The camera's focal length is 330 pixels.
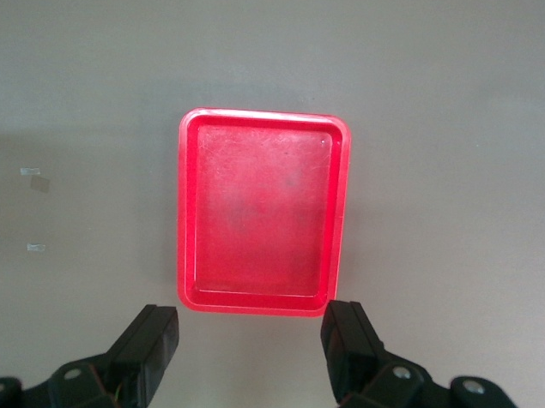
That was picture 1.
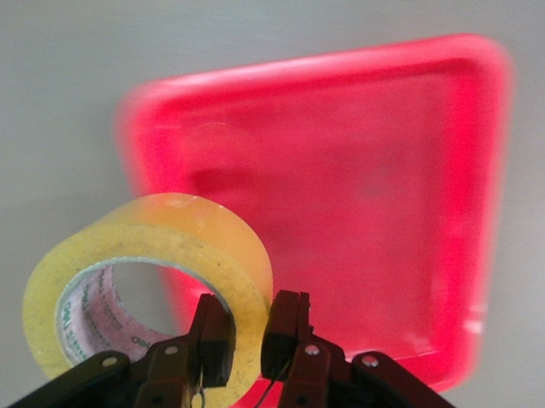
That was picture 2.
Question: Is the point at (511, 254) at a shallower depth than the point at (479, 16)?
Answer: No.

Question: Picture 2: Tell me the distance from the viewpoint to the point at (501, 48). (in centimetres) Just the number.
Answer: 24.5

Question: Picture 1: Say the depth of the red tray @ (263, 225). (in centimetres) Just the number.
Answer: 56.4

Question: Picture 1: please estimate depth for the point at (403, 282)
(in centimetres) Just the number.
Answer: 58.0

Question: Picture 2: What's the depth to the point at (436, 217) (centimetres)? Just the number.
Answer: 29.6

